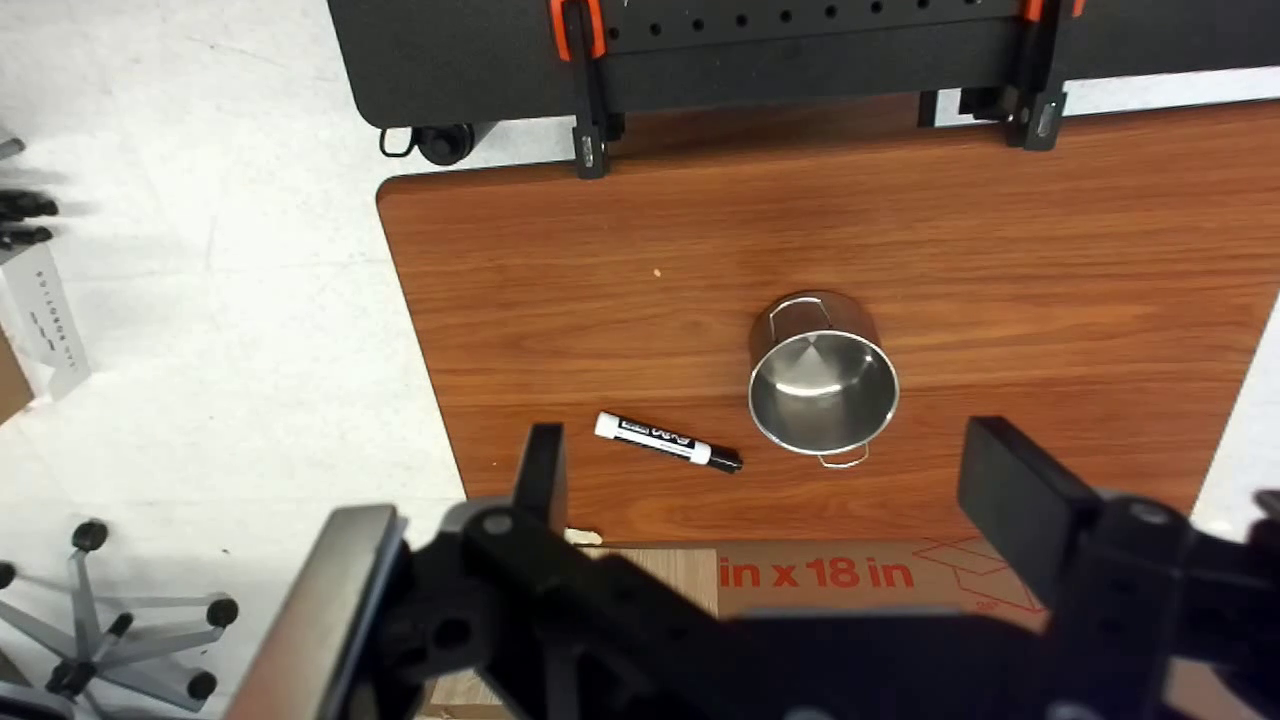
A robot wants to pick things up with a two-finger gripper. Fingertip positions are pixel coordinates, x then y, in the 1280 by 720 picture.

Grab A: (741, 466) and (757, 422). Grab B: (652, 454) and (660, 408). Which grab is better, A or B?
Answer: B

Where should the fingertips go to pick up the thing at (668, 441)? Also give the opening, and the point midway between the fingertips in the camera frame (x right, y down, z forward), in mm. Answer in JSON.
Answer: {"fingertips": [[668, 462], [671, 407]], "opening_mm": 58, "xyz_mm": [24, 60, 592]}

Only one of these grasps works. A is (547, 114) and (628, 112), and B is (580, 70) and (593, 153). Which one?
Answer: A

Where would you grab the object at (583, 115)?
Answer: [[552, 126], [628, 126]]

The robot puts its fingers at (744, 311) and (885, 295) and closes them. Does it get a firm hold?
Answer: No

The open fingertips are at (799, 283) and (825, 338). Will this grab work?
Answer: Yes

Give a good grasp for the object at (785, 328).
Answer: [[746, 327], [885, 316]]

